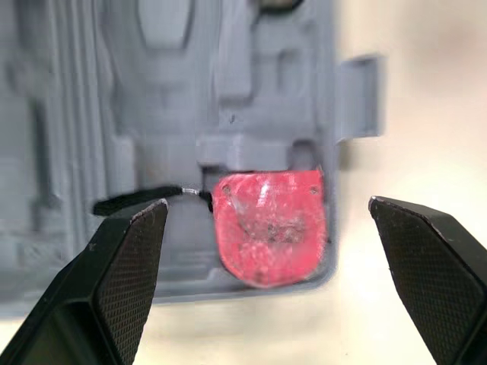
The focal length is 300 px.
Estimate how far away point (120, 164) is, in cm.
14.7
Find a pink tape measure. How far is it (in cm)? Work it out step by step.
Location: (269, 224)
Opposite edges: (265, 172), (274, 286)
Size in pixels = sqrt((274 - 265)^2 + (286 - 172)^2) = 114 px
True size ≈ 5.9 cm
Distance from the camera = focal length * true size / size in pixels = 300 * 5.9 / 114 = 15.5 cm
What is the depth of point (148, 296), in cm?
8.0
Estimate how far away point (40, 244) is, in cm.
14.8
